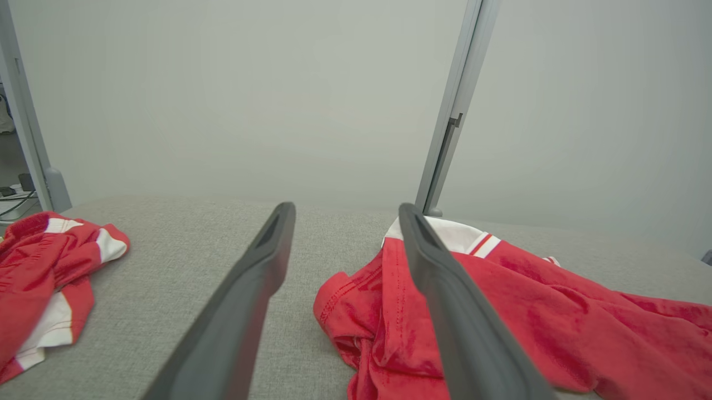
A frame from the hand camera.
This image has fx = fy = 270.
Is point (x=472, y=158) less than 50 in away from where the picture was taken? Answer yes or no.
yes

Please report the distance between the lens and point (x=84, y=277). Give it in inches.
roughly 9.3 in

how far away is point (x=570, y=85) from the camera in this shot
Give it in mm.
roughly 628 mm

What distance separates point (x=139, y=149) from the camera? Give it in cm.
roughly 67.5 cm

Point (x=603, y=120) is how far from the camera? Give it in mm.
roughly 666 mm

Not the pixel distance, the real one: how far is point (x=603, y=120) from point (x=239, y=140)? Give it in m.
roughly 0.915 m

